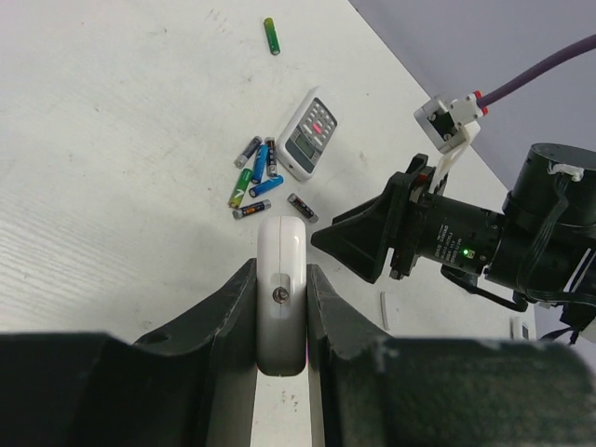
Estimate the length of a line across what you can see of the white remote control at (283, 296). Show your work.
Real size ≈ 1.3 cm
Opposite edges: (257, 296), (304, 296)
Size in pixels = 304 - 257 = 47 px
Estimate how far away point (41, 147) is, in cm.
25.6
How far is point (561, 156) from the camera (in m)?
0.243
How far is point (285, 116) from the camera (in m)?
0.426
